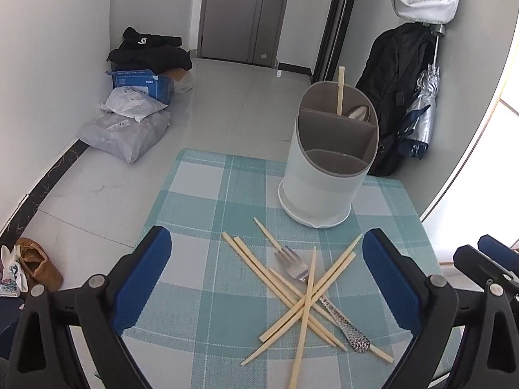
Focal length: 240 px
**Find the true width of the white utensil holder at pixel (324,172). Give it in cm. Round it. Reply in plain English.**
From the image, the width of the white utensil holder at pixel (324,172) is estimated at 10 centimetres.

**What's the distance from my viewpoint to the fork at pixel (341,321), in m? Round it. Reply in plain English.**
From the viewpoint of this photo, the fork at pixel (341,321) is 0.22 metres away.

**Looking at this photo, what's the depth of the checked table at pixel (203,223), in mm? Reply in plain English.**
From the lens, the checked table at pixel (203,223) is about 302 millimetres away.

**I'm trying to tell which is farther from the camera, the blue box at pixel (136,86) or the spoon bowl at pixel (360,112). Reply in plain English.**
Of the blue box at pixel (136,86) and the spoon bowl at pixel (360,112), the more remote from the camera is the blue box.

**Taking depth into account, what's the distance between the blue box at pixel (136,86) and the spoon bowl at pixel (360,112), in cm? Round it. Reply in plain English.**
The distance of the blue box at pixel (136,86) from the spoon bowl at pixel (360,112) is about 119 centimetres.

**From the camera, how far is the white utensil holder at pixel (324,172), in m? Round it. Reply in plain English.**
The white utensil holder at pixel (324,172) has a depth from the camera of 0.27 metres.

